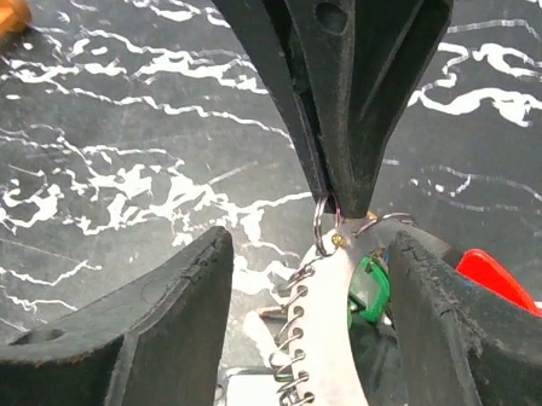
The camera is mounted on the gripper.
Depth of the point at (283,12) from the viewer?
0.135 m
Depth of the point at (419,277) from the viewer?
0.101 m
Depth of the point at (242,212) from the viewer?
0.288 m
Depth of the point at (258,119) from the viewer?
0.325 m
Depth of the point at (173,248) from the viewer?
0.285 m
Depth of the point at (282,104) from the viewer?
0.157 m
